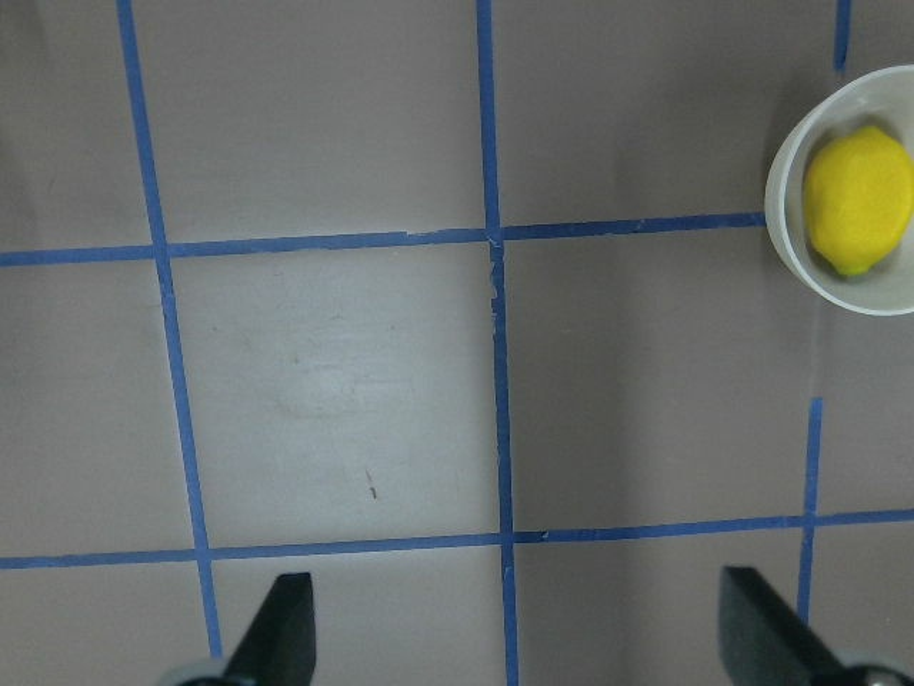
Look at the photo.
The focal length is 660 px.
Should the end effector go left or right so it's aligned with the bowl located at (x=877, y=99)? right
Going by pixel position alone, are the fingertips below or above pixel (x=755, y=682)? above
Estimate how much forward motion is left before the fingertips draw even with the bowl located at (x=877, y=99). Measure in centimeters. 29.6 centimeters
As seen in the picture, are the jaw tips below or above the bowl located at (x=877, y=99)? below
